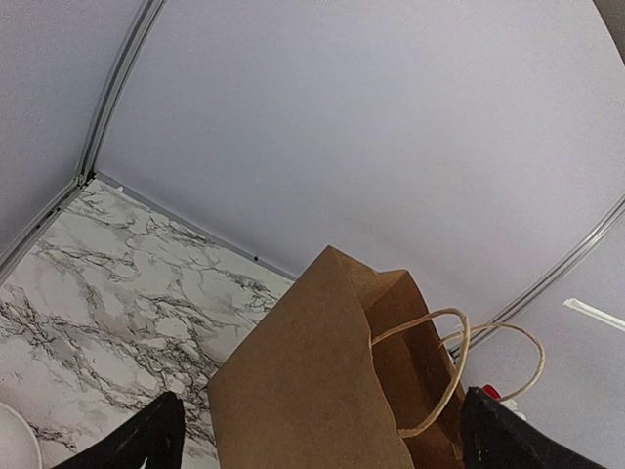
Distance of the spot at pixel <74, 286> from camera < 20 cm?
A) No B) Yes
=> A
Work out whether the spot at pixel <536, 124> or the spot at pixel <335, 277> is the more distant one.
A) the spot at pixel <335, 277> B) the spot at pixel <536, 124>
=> B
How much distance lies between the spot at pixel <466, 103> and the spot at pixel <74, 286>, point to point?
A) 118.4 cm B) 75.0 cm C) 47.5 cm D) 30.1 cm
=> B
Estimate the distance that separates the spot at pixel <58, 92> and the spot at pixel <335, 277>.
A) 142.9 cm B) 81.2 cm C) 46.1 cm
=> C
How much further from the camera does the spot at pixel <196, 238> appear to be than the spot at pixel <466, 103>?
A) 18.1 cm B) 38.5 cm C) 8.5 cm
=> C
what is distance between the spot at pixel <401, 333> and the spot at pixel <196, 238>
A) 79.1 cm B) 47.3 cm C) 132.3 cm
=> B
